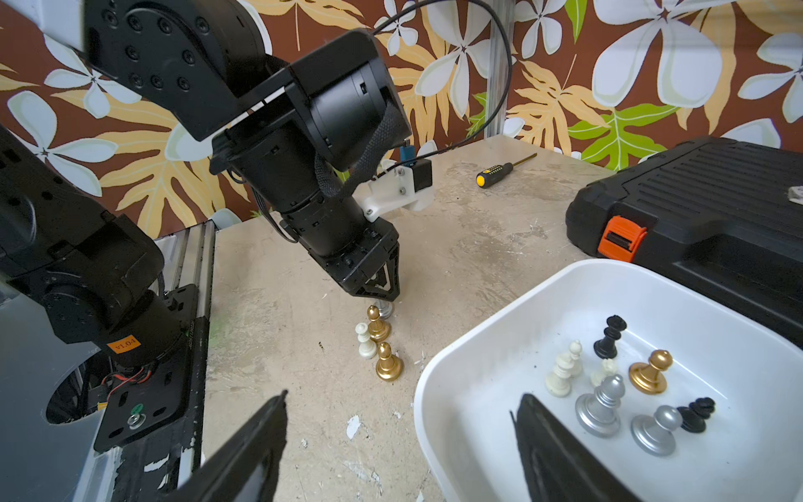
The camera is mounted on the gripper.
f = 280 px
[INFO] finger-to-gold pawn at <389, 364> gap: 18.4 centimeters
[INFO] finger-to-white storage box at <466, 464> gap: 16.6 centimeters
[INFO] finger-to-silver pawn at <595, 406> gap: 19.9 centimeters
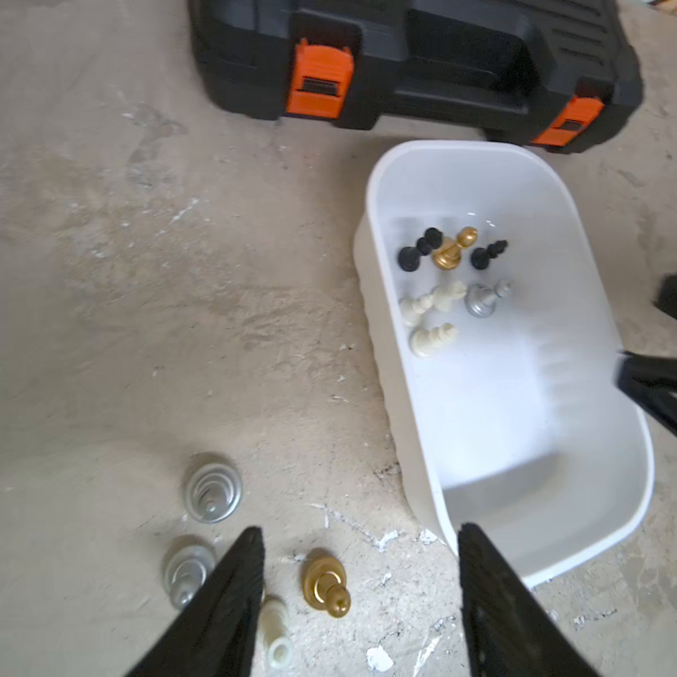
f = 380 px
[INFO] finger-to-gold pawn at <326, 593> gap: 12.4 centimeters
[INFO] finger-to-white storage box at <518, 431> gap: 22.7 centimeters
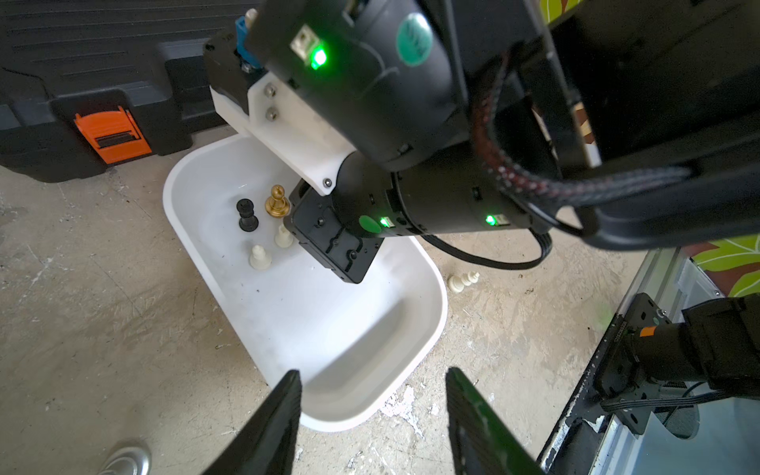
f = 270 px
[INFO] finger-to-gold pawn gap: 22.8 centimeters
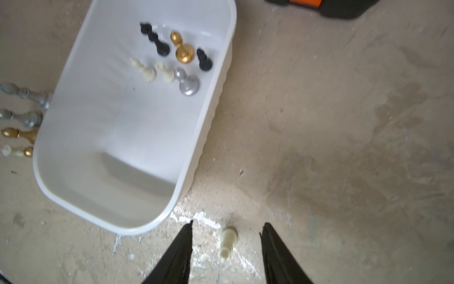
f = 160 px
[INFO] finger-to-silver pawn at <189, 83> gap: 17.1 centimeters
